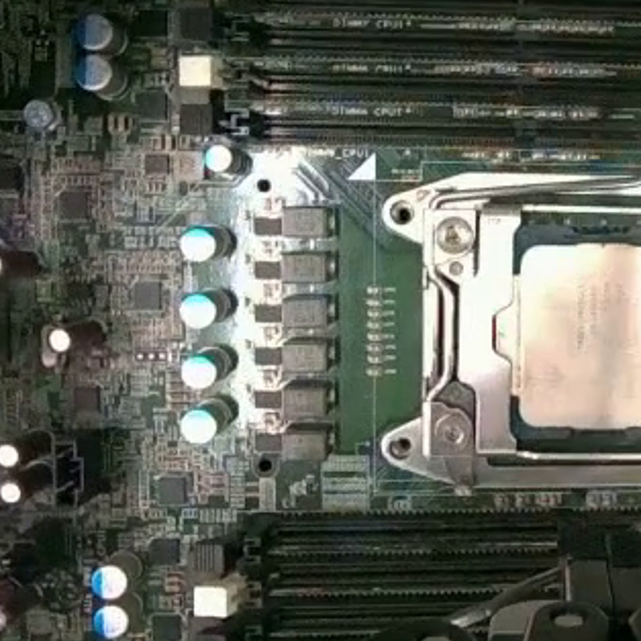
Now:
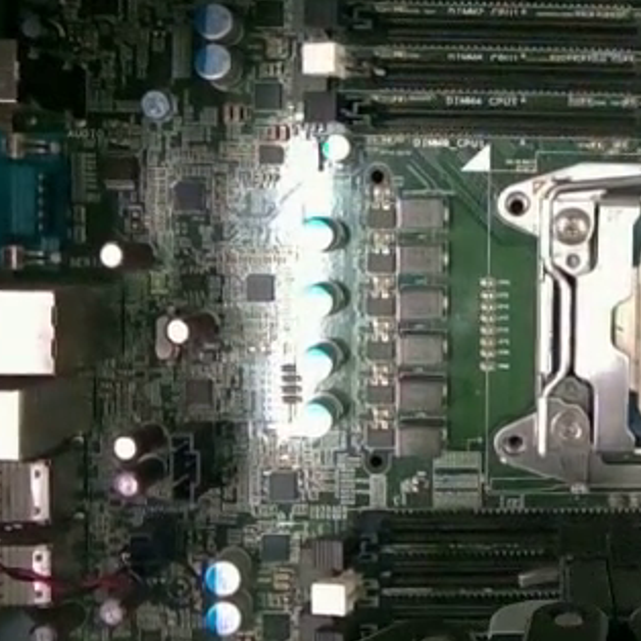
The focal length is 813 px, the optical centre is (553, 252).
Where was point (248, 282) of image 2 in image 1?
[135, 290]
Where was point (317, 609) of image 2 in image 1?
[199, 611]
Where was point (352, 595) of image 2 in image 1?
[235, 597]
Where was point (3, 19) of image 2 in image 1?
out of view
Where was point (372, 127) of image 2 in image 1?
[254, 138]
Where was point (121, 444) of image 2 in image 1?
[3, 451]
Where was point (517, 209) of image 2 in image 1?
[402, 217]
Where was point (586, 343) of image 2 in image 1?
[469, 349]
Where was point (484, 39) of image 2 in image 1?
[369, 51]
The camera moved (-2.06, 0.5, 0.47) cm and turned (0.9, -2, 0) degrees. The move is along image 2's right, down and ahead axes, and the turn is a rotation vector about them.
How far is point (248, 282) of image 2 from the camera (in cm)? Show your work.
Same point in image 1: (135, 290)
Lens distortion: small
With the camera's turn undone = (135, 290) rotated by (-0.9, 2, 0) degrees = (170, 302)
Parallax in x = 170 - 248 = -78 px
Pixels from centre = 170 - 553 = -383 px
Depth = (focal length * move right - pixels from centre * move ahead) / parallax = (813 * (-2.06) - (-383) * 0.47) / (-78) = (-1674.78 - (-180.01)) / (-78) = -1494.77 / (-78) = 19.2 cm
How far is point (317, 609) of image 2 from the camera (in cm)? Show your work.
Same point in image 1: (199, 611)
Lens distortion: small
With the camera's turn undone = (199, 611) rotated by (-0.9, 2, 0) degrees = (230, 621)
Parallax in x = 230 - 317 = -87 px
Pixels from centre = 230 - 553 = -323 px
Depth = (focal length * move right - pixels from centre * move ahead) / parallax = (813 * (-2.06) - (-323) * 0.47) / (-87) = (-1674.78 - (-151.81)) / (-87) = -1522.97 / (-87) = 17.5 cm
